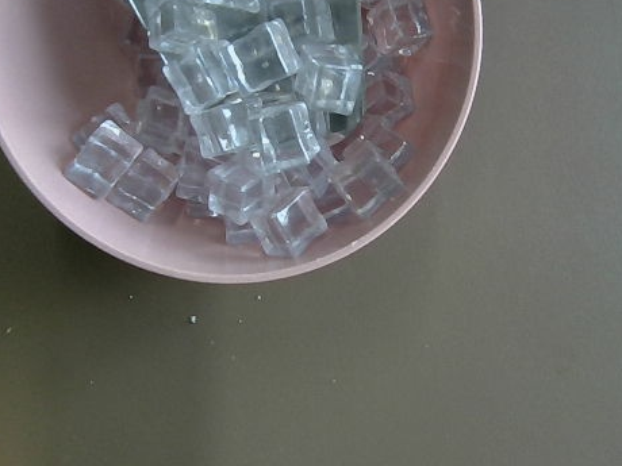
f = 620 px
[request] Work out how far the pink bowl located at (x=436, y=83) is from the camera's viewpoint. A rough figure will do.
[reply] Estimated at 0.28 m.
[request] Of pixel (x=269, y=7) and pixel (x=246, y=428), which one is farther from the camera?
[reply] Pixel (x=246, y=428) is the farther one.
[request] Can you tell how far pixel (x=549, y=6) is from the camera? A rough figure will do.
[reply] Pixel (x=549, y=6) sits about 0.34 m away.
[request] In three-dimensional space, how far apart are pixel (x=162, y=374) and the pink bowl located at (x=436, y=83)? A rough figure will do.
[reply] Just about 0.21 m.
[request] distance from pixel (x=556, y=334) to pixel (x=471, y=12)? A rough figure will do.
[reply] Straight line: 0.19 m.
